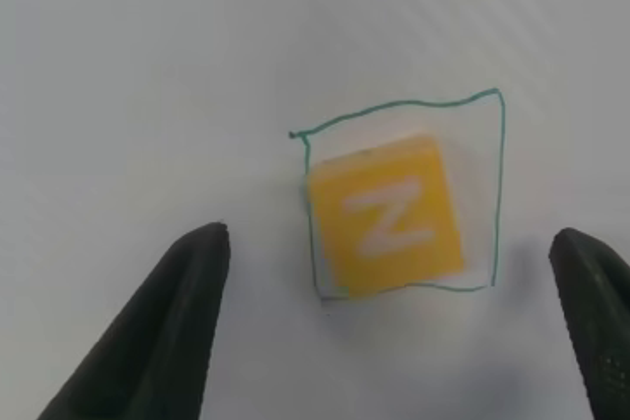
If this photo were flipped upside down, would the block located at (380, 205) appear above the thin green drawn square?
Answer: Yes.
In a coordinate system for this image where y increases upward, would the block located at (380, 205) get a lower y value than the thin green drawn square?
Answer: Yes.
